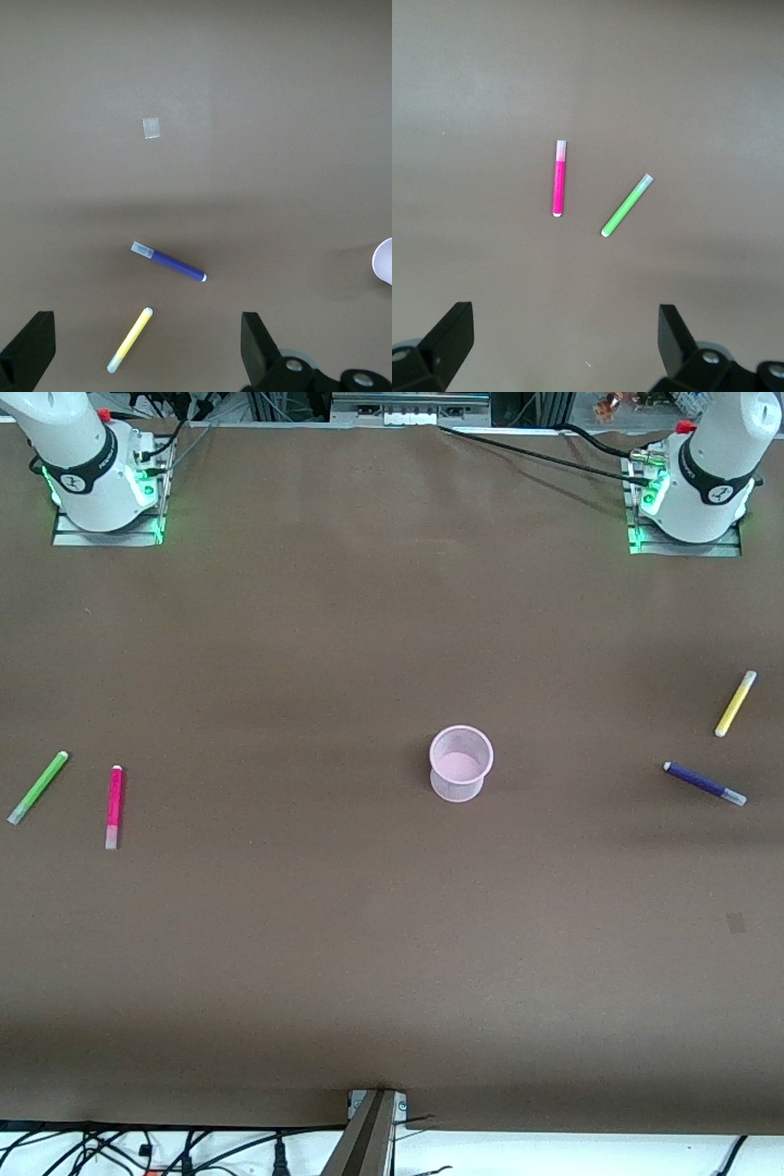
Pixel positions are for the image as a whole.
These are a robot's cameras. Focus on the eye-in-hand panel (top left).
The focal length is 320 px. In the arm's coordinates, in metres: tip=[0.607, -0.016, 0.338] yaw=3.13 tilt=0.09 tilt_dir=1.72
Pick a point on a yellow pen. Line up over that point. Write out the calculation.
Yellow pen: at (130, 339)
Spot straight below the gripper: (158, 200)
Gap right in the picture: about -0.053 m
Gap up in the picture: about -0.231 m
Picture right, in the arm's axes = (cos(yaw), sin(yaw)) = (cos(3.13), sin(3.13)) = (-1.000, 0.012)
Picture up, in the arm's axes = (-sin(yaw), cos(yaw)) = (-0.012, -1.000)
Move = gap right * picture right + gap up * picture up = -0.053 * (-1.000, 0.012) + (-0.231) * (-0.012, -1.000) = (0.056, 0.230) m
Goal = tip + move = (0.607, -0.016) + (0.056, 0.230) = (0.663, 0.214) m
Length of the move = sqrt(0.056^2 + 0.230^2) = 0.237 m
Lined up before the move (within 0.02 m)? 0.237 >= 0.02, so no
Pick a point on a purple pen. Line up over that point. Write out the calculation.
Purple pen: at (168, 262)
Spot straight below the gripper: (158, 200)
Gap right in the picture: about 0.014 m
Gap up in the picture: about -0.100 m
Picture right, in the arm's axes = (cos(yaw), sin(yaw)) = (cos(3.13), sin(3.13)) = (-1.000, 0.012)
Picture up, in the arm's axes = (-sin(yaw), cos(yaw)) = (-0.012, -1.000)
Move = gap right * picture right + gap up * picture up = 0.014 * (-1.000, 0.012) + (-0.100) * (-0.012, -1.000) = (-0.013, 0.100) m
Goal = tip + move = (0.607, -0.016) + (-0.013, 0.100) = (0.594, 0.084) m
Length of the move = sqrt((-0.013)^2 + 0.100^2) = 0.101 m
Lined up before the move (within 0.02 m)? 0.101 >= 0.02, so no
